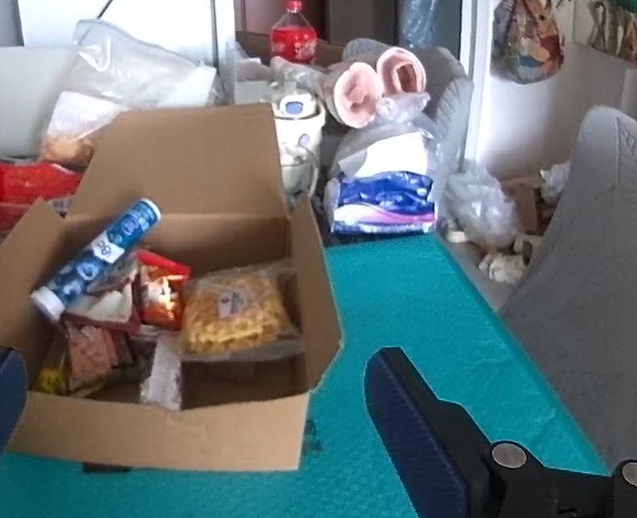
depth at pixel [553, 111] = 2119 mm.
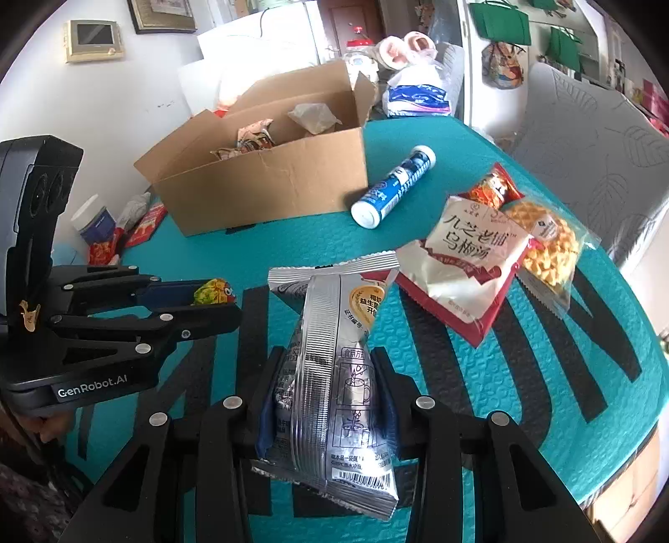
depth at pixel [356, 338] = 96 mm.
